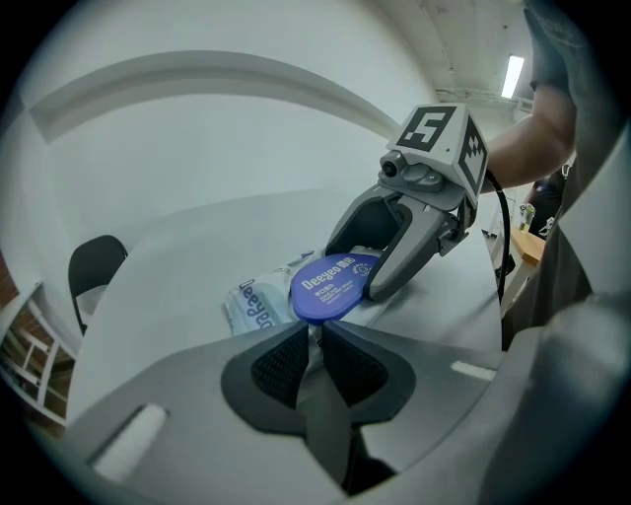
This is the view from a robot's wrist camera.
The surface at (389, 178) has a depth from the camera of one hundred forty-six millimetres.
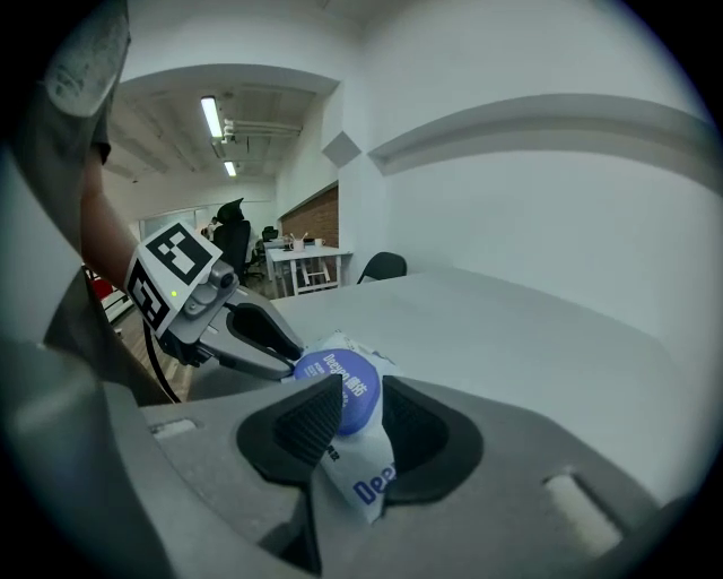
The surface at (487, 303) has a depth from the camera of four hundred one millimetres.
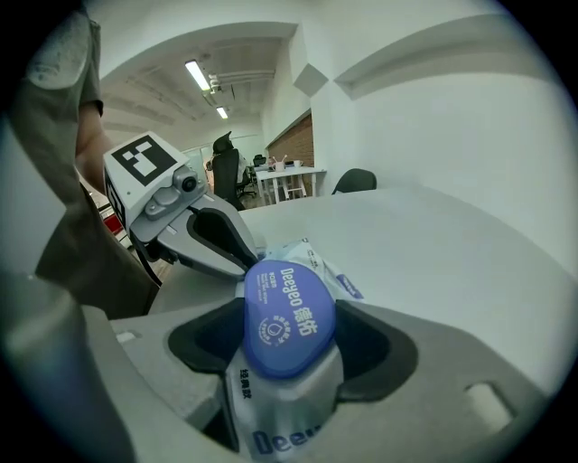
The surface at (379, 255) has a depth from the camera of one hundred eighty millimetres.
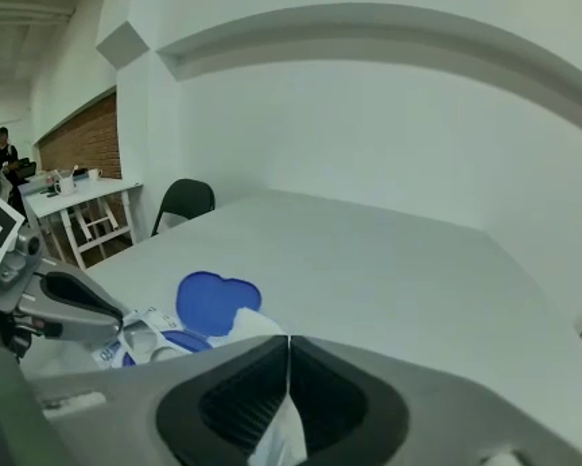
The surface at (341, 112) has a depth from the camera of six hundred ninety-nine millimetres.
